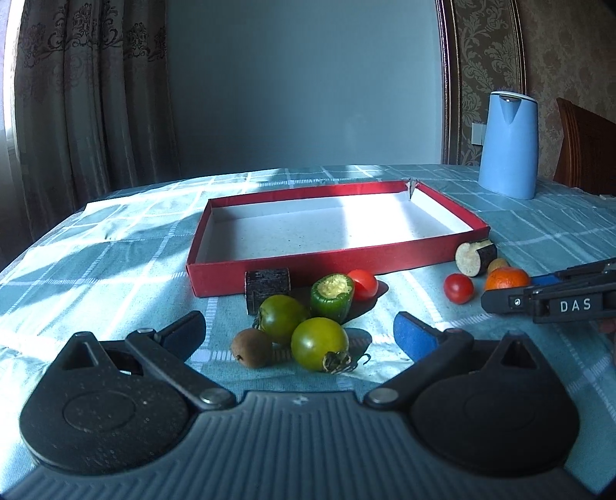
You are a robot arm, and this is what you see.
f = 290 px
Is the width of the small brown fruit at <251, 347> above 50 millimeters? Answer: no
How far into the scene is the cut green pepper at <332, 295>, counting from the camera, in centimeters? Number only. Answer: 20.2
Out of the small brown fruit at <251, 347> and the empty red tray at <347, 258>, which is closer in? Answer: small brown fruit
